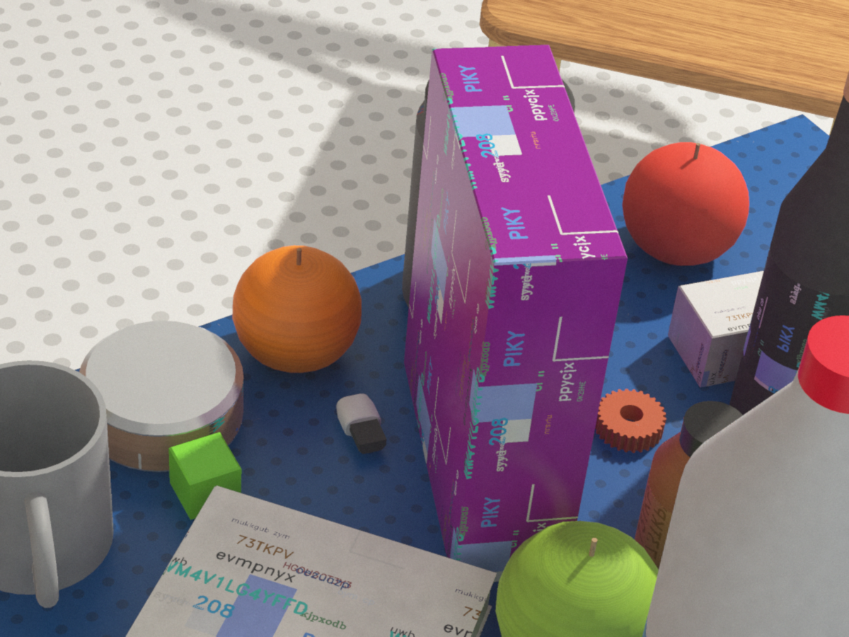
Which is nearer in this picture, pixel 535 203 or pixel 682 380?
pixel 535 203

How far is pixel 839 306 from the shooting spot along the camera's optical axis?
3.048 feet

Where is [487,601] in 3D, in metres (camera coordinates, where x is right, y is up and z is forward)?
(0.031, -0.137, 0.900)

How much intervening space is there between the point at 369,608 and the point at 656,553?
5.65 inches

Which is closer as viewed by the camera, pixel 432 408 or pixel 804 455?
pixel 804 455

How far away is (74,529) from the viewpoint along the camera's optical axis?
2.875 feet

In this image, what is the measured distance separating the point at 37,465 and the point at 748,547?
43.7 centimetres

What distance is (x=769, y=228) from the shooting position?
114.4 centimetres

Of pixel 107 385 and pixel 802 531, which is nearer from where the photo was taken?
pixel 802 531

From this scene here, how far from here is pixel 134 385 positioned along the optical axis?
3.131 feet

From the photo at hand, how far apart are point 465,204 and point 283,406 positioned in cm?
21.7

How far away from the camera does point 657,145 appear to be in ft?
8.348

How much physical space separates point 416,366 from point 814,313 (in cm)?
21.0

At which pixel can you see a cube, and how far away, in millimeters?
[202, 471], 924 millimeters

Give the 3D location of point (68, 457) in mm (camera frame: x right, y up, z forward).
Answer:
(-178, -70, 932)

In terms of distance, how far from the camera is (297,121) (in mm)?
2526

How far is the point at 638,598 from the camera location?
2.744ft

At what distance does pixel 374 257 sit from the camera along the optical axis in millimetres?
2327

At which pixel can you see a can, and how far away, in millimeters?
(165,390), 953 millimeters
